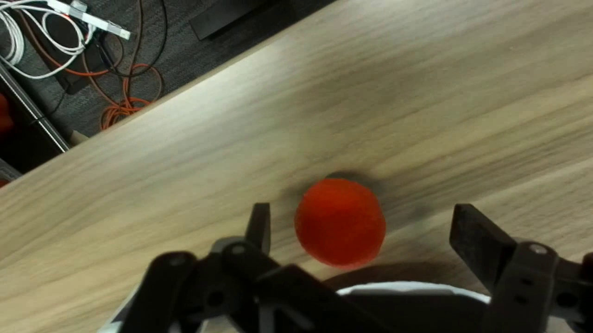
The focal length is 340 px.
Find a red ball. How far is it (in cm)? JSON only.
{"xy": [338, 218], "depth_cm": 15.1}
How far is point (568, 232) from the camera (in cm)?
18.6
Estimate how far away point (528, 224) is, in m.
0.187
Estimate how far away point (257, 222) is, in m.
0.134
